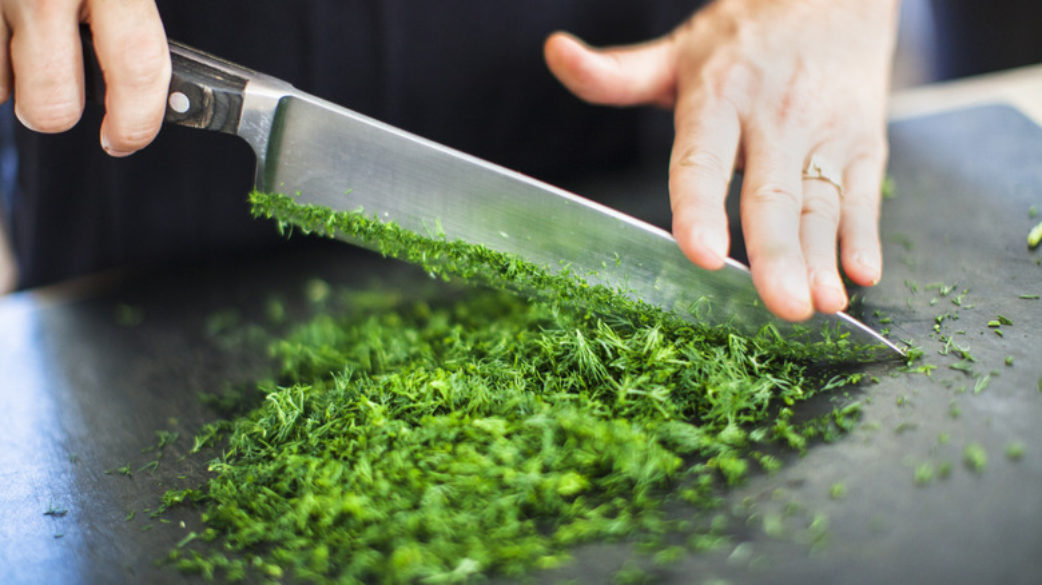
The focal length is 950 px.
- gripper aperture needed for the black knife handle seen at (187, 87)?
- Roughly 2.2 cm.
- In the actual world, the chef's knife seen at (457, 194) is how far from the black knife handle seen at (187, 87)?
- Roughly 8.5 cm.
